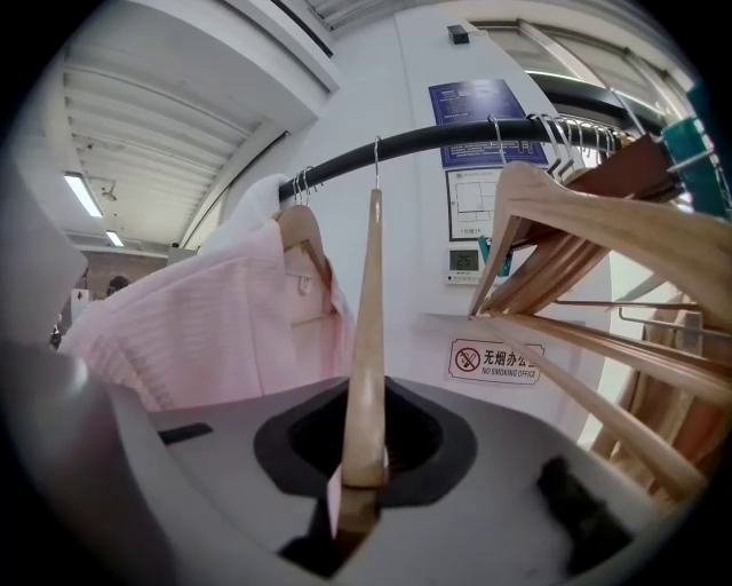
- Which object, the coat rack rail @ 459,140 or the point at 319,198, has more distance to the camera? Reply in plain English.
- My answer is the point at 319,198.
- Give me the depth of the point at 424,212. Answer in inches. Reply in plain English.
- Roughly 17.0 in from the viewpoint.
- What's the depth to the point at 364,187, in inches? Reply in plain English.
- Depth: 21.9 in.
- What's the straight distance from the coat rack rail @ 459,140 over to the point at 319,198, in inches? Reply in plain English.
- Roughly 25.4 in in a straight line.
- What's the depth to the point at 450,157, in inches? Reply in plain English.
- 15.5 in, roughly.
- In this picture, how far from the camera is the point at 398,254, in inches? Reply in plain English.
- About 19.2 in from the camera.
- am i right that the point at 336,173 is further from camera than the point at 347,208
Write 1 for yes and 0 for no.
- 0
